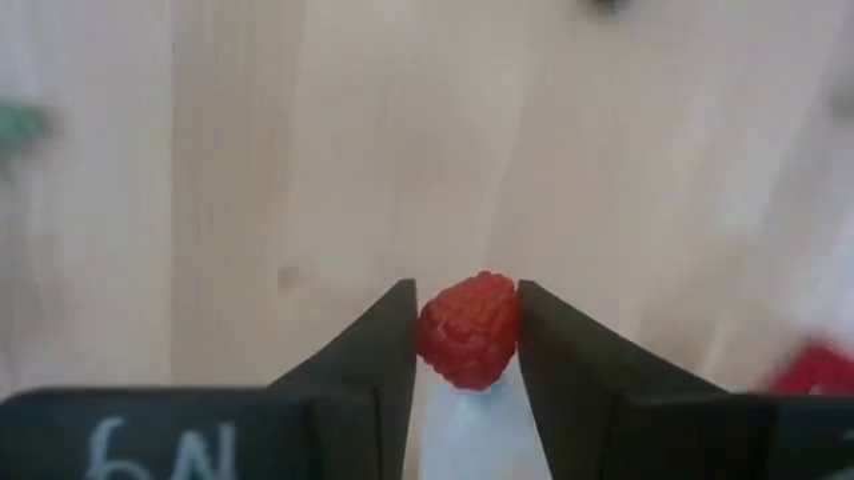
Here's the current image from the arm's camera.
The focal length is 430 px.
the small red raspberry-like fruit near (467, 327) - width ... 22 mm
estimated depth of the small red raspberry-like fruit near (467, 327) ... 91 mm
